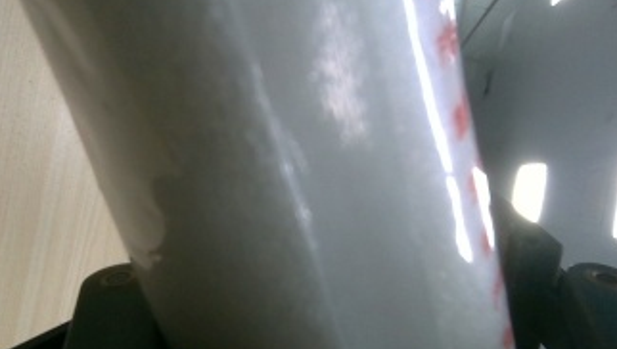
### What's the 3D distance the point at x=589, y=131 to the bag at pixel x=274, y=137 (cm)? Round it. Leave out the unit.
266

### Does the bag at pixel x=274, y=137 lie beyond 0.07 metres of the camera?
No

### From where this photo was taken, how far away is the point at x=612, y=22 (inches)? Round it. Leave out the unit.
82

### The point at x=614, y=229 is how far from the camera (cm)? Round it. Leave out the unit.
212

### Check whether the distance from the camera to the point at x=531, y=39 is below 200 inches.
Yes

